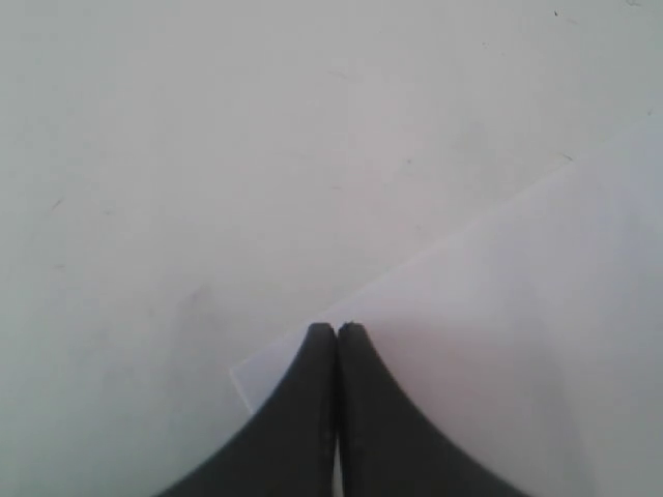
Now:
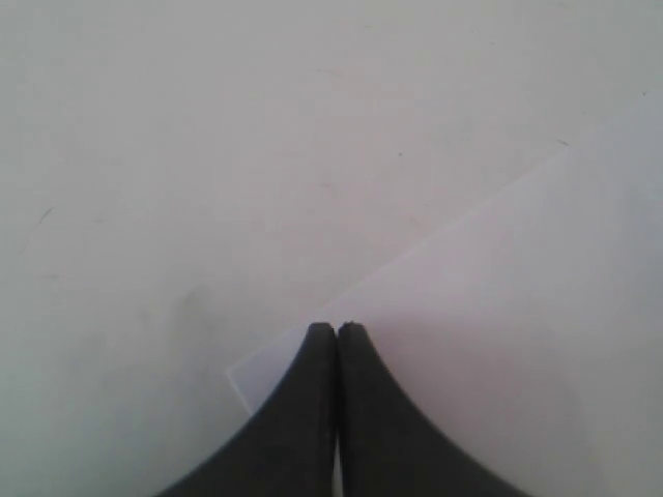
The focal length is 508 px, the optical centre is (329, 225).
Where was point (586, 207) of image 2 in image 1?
[588, 222]
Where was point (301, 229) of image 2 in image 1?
[307, 232]
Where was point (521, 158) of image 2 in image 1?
[525, 171]
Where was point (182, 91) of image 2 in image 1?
[195, 90]
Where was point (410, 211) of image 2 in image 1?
[415, 219]
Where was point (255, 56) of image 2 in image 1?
[267, 58]
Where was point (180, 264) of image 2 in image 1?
[187, 262]
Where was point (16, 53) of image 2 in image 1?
[32, 45]
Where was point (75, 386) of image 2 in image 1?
[78, 379]
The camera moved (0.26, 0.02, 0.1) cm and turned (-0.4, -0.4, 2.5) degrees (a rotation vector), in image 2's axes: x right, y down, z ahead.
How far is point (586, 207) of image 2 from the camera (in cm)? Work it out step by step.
Same point in image 1: (588, 222)
Lens distortion: small
Corrected for the turn = (588, 222) rotated by (0.4, 0.4, -2.5) degrees = (592, 207)
Shift in x = 592 − 586 = 6 px, too small to triangulate
Estimated depth ≈ 20.6 cm
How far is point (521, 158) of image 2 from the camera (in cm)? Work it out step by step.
Same point in image 1: (525, 171)
Lens distortion: small
Corrected for the turn = (525, 171) rotated by (0.4, 0.4, -2.5) degrees = (527, 159)
Shift in x = 527 − 521 = 6 px, too small to triangulate
Estimated depth ≈ 20.2 cm
